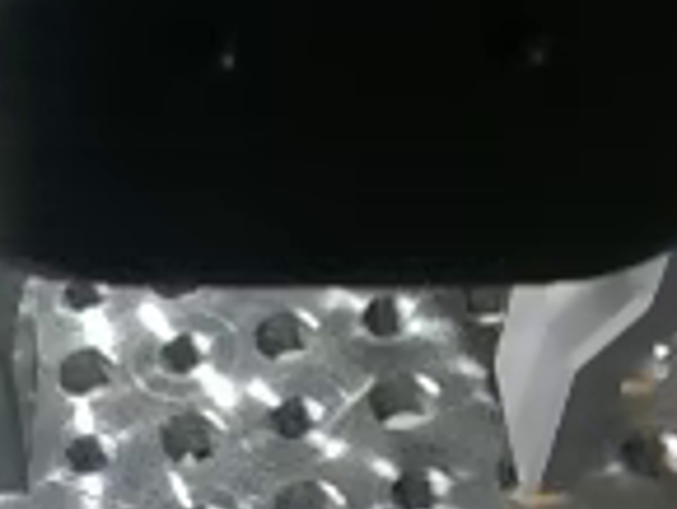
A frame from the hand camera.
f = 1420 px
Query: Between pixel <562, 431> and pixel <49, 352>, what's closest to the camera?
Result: Pixel <562, 431>.
